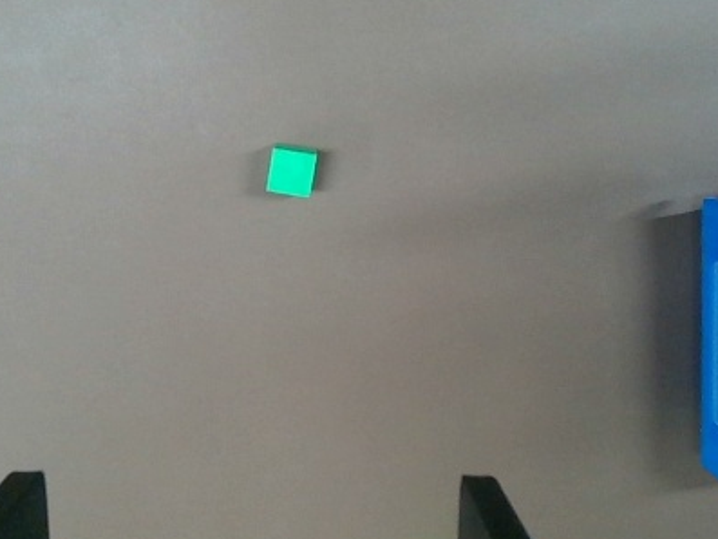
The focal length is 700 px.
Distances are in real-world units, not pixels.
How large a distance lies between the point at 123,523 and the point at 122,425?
0.350 ft

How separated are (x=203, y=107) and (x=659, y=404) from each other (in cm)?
48.2

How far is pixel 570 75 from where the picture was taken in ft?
1.88

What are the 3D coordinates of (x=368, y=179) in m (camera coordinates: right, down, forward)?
(0.007, -0.075, 0.591)

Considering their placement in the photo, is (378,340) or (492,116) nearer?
(492,116)

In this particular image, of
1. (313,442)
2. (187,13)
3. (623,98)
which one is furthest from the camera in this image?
(313,442)

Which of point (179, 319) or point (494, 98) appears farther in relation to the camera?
point (179, 319)

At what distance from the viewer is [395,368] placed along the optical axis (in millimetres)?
638

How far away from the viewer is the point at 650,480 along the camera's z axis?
0.68m

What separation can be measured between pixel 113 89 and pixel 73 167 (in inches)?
2.95

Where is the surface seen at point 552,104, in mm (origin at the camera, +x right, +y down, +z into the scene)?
(156, -135, 580)

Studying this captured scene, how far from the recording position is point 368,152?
1.918 ft

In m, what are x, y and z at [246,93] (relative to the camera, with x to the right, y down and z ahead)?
(-0.092, -0.145, 0.566)

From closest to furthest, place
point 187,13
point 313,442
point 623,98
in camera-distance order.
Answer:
point 187,13
point 623,98
point 313,442

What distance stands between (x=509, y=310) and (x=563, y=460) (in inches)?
6.25

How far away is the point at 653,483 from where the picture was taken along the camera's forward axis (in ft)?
2.23

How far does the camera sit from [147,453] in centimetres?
65.1

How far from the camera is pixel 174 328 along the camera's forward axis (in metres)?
0.62

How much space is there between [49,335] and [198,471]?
188mm

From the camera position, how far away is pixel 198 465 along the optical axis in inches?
25.87

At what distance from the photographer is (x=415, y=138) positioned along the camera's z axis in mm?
583

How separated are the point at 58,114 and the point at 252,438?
0.34m
